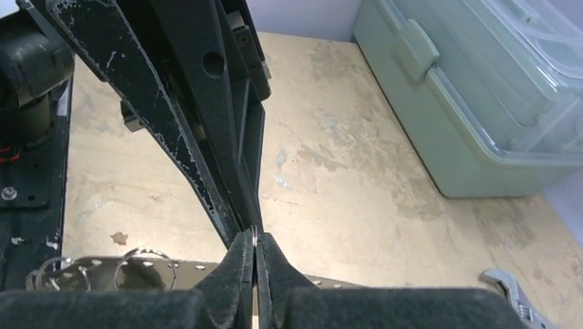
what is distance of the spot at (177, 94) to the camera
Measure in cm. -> It's roughly 15.8 centimetres from the lens.
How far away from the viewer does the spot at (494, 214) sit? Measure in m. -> The depth is 0.624 metres.
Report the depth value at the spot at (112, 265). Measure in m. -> 0.357 metres or so.
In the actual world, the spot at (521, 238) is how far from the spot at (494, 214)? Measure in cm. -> Around 4.7 centimetres.
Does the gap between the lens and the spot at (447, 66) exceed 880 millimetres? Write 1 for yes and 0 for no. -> 0
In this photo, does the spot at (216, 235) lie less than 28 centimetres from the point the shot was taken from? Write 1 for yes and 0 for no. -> 0
